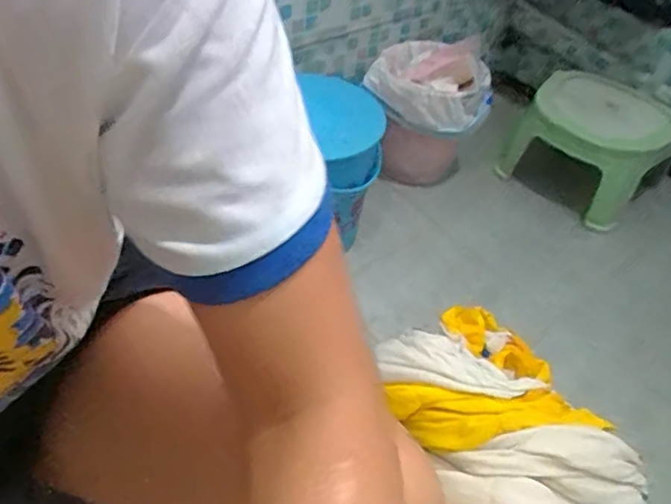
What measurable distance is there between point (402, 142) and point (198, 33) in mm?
1157

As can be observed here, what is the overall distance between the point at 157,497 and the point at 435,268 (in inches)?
32.78

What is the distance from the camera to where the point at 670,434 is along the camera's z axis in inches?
35.28

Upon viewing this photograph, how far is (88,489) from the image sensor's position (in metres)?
0.431

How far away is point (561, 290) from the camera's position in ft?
3.624

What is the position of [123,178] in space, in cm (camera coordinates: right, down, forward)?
(-7.7, -2.7, 20.9)

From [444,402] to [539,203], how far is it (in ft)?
2.461

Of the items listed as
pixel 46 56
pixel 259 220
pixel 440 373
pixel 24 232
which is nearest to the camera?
pixel 46 56

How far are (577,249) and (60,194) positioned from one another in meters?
1.160

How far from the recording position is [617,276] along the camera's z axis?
110.3cm

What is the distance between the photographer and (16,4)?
17.3 centimetres

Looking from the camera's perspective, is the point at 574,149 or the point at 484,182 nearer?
the point at 574,149

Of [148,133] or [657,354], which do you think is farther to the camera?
[657,354]

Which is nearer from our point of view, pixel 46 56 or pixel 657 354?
pixel 46 56

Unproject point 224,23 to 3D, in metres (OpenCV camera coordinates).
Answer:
(-0.038, -0.078, 0.196)

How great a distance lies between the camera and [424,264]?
117.4cm

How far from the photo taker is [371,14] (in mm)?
1153

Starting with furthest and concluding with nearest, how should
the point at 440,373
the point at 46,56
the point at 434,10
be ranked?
1. the point at 434,10
2. the point at 440,373
3. the point at 46,56

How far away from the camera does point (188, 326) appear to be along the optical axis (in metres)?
0.408

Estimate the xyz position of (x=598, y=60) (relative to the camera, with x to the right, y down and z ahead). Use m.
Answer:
(0.572, -0.418, 1.247)

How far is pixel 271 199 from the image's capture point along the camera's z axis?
221 mm

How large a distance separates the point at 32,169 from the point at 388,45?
108.5cm

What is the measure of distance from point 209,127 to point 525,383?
514 millimetres
